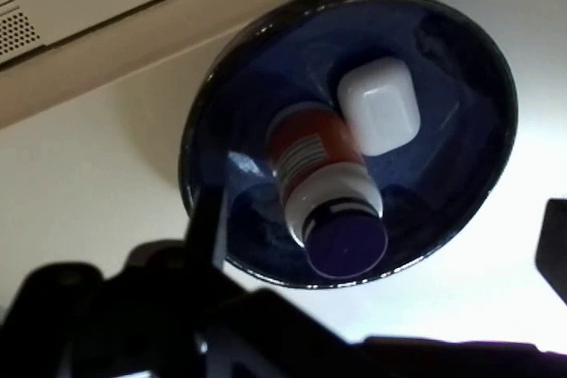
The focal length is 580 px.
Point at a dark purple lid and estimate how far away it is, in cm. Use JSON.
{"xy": [347, 235], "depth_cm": 27.6}
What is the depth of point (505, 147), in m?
0.316
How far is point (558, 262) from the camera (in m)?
0.150
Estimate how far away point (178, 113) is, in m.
0.349
